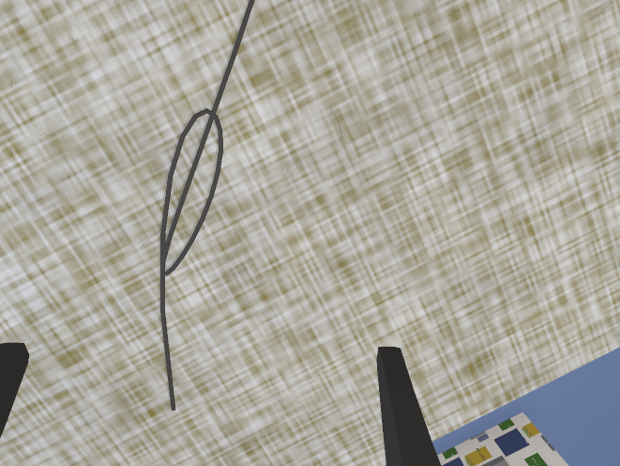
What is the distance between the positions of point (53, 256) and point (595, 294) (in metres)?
0.423

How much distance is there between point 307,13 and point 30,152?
20.4cm

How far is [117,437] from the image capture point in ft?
1.389

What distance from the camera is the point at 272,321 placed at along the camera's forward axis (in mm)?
414

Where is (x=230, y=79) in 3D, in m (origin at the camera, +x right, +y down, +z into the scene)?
(-0.053, -0.102, 0.358)

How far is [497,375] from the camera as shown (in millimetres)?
460

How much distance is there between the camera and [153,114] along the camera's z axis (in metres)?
0.357

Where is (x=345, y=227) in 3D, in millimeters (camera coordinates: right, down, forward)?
(26, -4, 401)

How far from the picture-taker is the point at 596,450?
1584 millimetres

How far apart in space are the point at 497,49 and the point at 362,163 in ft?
0.402

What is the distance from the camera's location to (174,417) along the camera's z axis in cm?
42.6

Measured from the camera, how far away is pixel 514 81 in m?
0.387

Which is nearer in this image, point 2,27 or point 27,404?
point 2,27

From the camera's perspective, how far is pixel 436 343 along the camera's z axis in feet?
1.449

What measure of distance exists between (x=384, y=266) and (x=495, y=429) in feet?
4.168

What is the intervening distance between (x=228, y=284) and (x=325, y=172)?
0.109m

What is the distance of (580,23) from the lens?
0.382 meters

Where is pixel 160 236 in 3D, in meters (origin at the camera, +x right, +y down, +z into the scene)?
(-0.105, 0.002, 0.379)

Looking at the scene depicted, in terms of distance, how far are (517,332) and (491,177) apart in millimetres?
136
